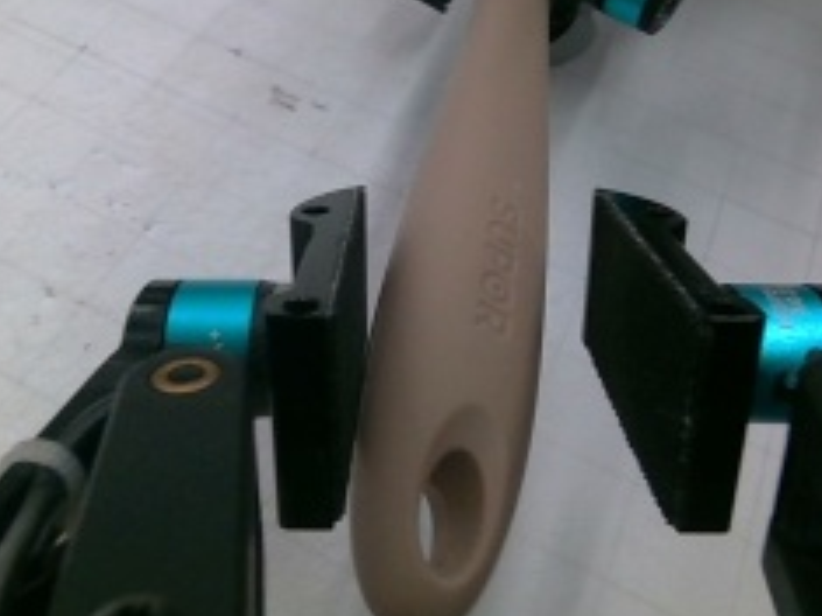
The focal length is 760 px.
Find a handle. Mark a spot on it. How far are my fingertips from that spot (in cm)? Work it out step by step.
Where the fingertips would meet: pixel (471, 266), depth ≈ 11.4 cm
Handle: pixel (459, 313), depth ≈ 8.2 cm
Ahead = object depth - fingertip depth = 8.2 - 11.4 = -3.2 cm
Right of the fingertips ≈ -0.4 cm
Down from the fingertips ≈ 0.3 cm
Total distance = √(ahead² + right² + down²) = √((-3.2)² + (-0.4)² + 0.3²) = 3.2 cm
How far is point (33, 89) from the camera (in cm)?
19.4
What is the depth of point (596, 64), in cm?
21.5
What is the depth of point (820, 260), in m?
0.185
